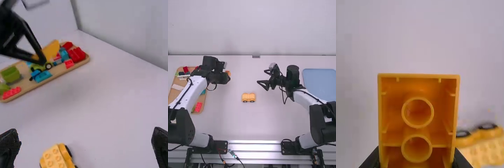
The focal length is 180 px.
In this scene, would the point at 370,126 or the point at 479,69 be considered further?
the point at 479,69

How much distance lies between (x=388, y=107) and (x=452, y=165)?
0.039 metres

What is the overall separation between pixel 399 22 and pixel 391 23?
13 millimetres

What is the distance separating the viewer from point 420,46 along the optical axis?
0.274 meters

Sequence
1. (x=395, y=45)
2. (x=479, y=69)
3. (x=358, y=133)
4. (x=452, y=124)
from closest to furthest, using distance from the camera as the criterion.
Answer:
(x=452, y=124) → (x=358, y=133) → (x=395, y=45) → (x=479, y=69)

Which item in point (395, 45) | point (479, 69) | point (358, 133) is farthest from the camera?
point (479, 69)

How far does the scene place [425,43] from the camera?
27.7 cm

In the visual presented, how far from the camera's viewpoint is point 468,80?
291 millimetres

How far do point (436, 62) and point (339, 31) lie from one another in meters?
0.148

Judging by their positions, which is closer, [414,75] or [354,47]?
[414,75]

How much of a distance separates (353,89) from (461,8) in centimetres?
22.0

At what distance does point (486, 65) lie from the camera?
11.95 inches

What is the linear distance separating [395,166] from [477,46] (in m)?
0.266

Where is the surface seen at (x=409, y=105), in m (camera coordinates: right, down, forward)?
(-0.005, 0.010, 0.084)

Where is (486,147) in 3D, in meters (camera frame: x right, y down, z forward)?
(0.094, 0.089, 0.244)

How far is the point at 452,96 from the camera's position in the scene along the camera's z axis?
78 millimetres

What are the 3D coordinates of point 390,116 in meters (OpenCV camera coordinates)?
(-0.015, 0.016, 0.085)

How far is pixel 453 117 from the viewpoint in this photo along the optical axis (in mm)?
77

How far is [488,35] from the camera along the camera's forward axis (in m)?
0.311

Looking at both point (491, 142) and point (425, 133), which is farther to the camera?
point (491, 142)

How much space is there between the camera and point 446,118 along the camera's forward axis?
0.274ft

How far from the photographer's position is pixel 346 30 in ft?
0.807

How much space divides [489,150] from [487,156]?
0.41 inches
